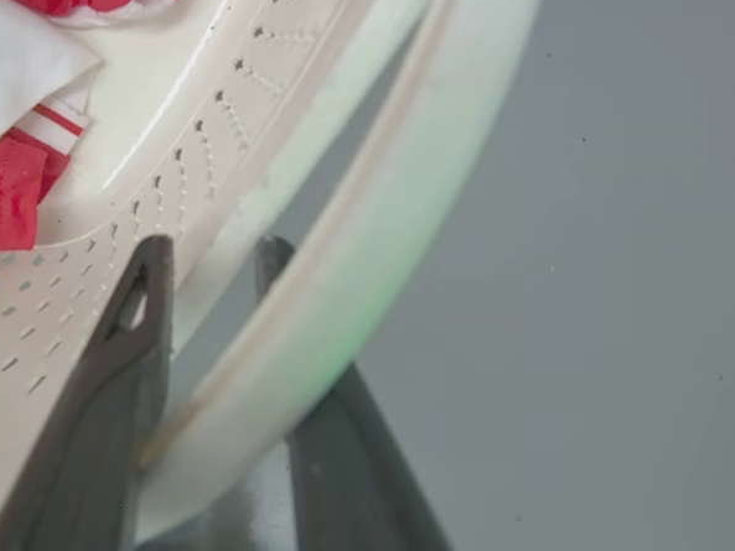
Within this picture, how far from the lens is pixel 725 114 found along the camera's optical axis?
0.439m

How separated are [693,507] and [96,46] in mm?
498

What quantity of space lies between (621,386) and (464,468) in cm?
11.9

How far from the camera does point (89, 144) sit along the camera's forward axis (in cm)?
22.3

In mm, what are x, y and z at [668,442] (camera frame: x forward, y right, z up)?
(484, 197, -112)

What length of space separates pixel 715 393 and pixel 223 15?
0.422 meters

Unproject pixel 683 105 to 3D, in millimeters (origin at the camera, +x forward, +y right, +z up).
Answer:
(430, 193, 108)

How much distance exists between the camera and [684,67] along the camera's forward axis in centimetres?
42.5

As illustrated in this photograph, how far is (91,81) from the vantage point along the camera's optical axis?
21.7 cm

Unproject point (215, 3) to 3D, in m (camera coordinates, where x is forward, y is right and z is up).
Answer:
(0.226, -0.059, 0.108)

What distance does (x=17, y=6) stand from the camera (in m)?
0.192

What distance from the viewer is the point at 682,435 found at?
0.485m

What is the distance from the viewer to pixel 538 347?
1.448ft

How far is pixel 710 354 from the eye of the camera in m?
0.476

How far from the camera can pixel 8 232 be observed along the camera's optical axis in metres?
0.200
